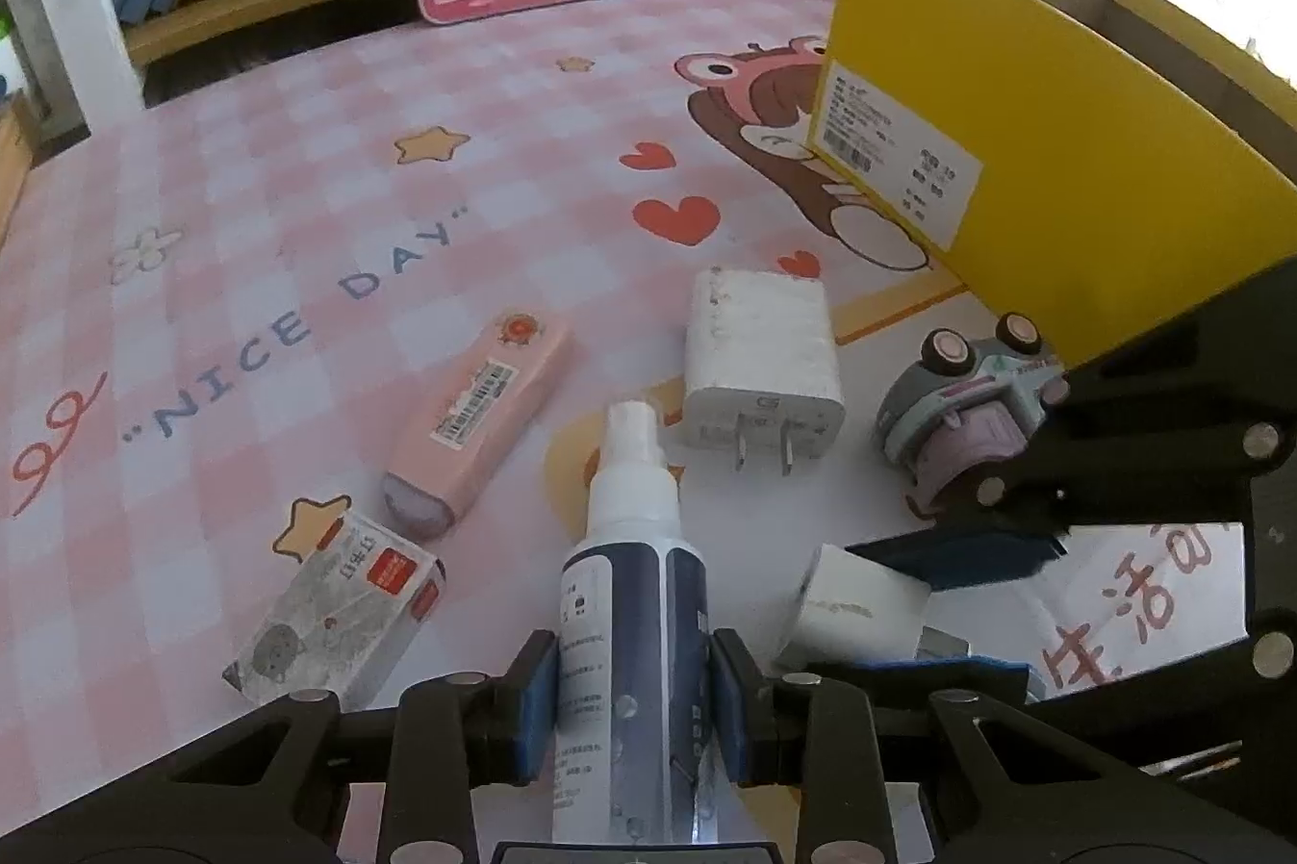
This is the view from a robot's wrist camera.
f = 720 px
> What's the distance from my viewpoint to the big white charger (m)? Leave out the unit.
0.191
> Please work out how wide the big white charger is. Report lengths in m. Leave out the unit.
0.043
> which of the yellow cardboard box and the navy-and-white plastic spray bottle does the camera see from farther away
yellow cardboard box
